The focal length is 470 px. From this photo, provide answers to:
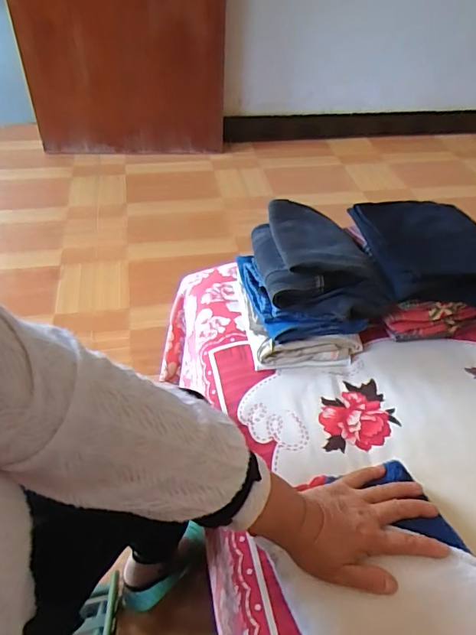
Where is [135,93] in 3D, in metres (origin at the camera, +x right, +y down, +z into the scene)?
(-0.417, -0.913, 1.917)

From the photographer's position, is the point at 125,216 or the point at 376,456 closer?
the point at 376,456

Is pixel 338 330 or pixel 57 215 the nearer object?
pixel 338 330

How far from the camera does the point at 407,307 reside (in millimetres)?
676

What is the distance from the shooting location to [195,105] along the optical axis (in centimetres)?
192.6

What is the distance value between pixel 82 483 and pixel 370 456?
0.372 meters

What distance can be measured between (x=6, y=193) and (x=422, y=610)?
5.934ft

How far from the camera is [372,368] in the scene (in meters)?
0.684

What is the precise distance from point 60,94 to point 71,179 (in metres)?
0.519

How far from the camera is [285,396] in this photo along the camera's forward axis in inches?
25.57

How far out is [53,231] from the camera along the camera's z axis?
157.4cm

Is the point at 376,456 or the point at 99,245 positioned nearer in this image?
the point at 376,456

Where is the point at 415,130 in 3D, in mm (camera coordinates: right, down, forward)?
(809, -854, 2146)

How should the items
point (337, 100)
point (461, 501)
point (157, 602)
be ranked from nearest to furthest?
point (461, 501), point (157, 602), point (337, 100)

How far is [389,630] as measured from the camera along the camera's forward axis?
16.98 inches

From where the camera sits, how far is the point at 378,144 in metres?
2.171

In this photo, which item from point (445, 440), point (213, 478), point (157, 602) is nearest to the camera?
point (213, 478)

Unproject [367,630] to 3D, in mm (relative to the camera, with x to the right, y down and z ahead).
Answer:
(119, 286, 430)

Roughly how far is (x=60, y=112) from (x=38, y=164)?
313 millimetres

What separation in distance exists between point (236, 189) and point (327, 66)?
0.562 m

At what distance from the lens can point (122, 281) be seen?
58.36 inches

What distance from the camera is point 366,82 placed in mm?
1861

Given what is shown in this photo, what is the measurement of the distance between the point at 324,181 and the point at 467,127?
0.801 meters
